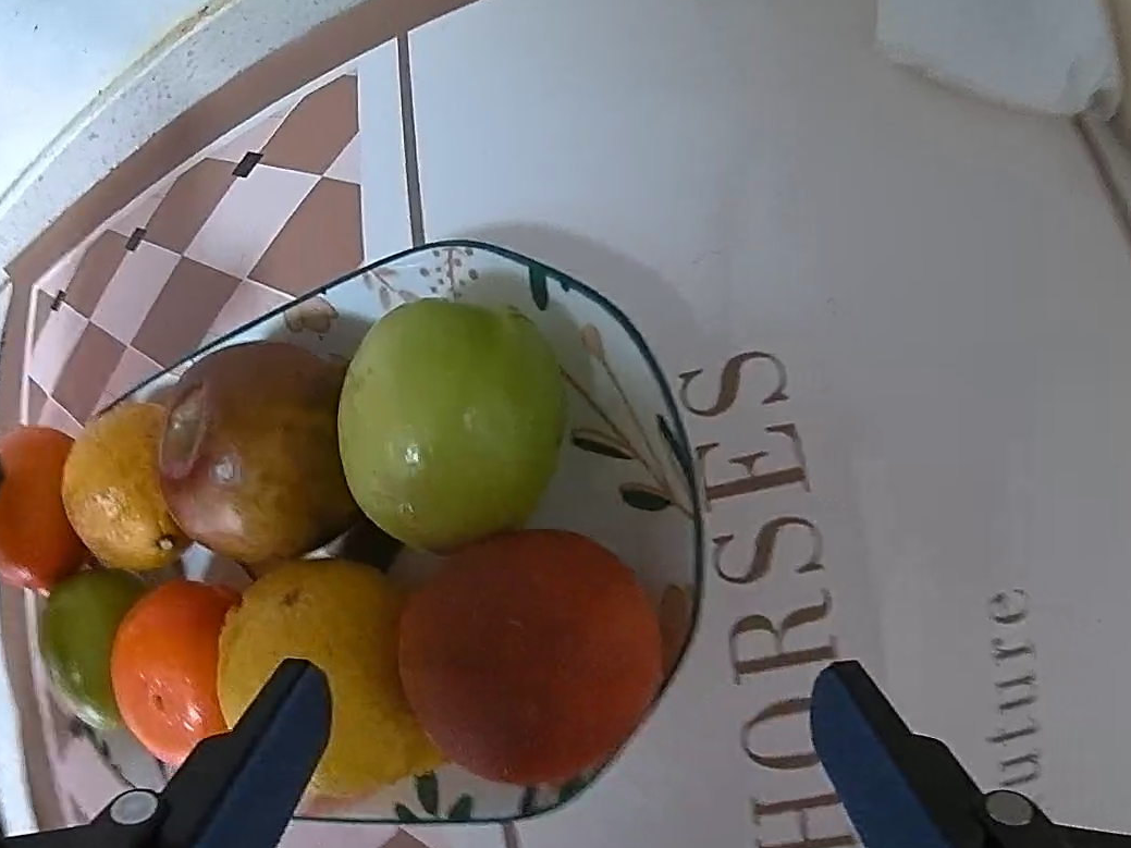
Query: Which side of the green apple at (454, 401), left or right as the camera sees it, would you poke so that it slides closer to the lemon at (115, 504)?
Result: Right.
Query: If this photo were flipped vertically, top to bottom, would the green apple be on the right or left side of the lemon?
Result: Right.
